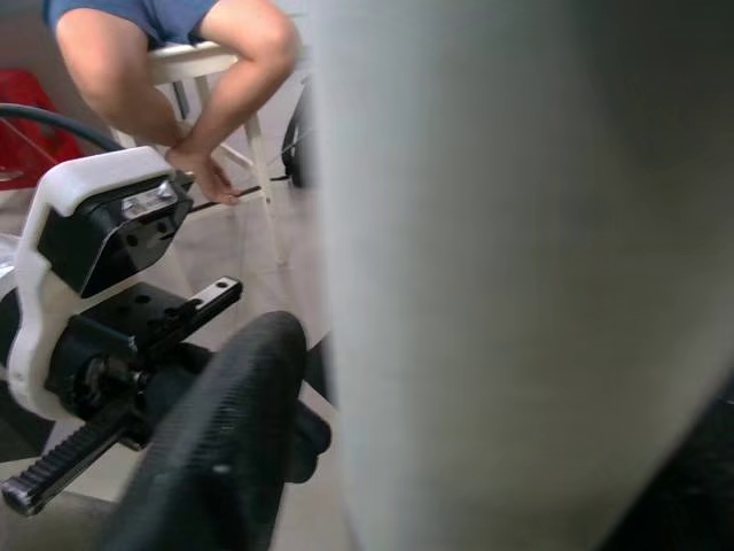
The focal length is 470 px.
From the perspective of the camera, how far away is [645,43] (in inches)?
2.12

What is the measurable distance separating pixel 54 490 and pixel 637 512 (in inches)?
6.95

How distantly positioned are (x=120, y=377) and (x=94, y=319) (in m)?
0.025

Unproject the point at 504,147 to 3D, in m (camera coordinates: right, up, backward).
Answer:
(0.013, 0.012, -0.044)

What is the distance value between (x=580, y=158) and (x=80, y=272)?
0.553ft

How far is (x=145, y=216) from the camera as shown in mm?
164

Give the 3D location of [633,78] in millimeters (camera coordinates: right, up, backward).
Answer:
(30, 22, -54)

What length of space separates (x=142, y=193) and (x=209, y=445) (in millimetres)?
132

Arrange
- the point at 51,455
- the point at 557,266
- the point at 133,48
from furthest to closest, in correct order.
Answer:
the point at 133,48 > the point at 51,455 > the point at 557,266

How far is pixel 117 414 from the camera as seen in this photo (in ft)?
0.600

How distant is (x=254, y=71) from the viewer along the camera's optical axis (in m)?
0.900

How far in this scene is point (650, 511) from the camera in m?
0.061

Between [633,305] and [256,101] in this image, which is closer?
[633,305]

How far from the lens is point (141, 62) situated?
87.9cm

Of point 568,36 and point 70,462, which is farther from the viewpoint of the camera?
point 70,462

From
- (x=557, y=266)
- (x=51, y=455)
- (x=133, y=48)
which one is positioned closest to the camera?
(x=557, y=266)

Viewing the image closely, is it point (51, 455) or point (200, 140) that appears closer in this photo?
point (51, 455)

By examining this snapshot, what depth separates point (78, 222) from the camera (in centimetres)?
15.3

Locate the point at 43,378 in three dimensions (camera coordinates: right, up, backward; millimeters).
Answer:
(-126, -40, -182)

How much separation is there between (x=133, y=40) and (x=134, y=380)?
2.951ft

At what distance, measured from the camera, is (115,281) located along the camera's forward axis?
18.2 centimetres

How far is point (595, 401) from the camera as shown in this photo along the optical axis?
59 millimetres

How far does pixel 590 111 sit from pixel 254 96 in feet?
3.138
